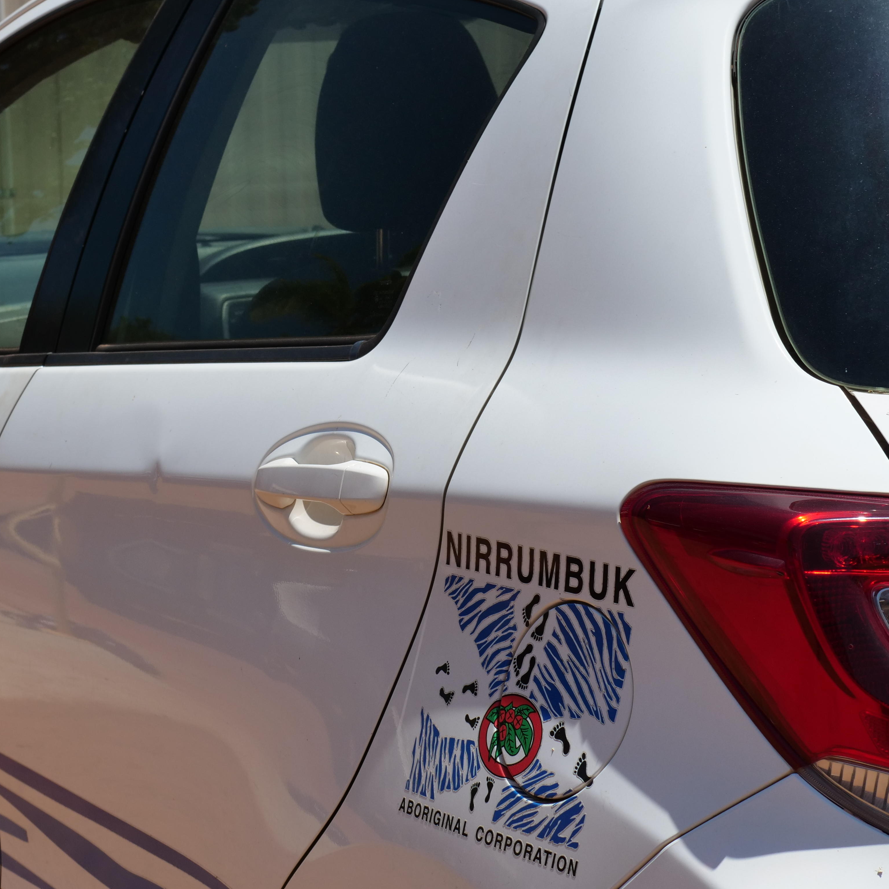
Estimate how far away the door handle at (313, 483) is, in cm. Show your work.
Edge pixels: (254, 484), (388, 489)
True span ≈ 11.2 cm
Span in the image = √((388 - 254)² + (489 - 484)²) = 134 px
Focal length ≈ 2910 px
Distance from the camera = focal length × true span / span in the image = 2910 × 11.2 / 134 = 243.2 cm
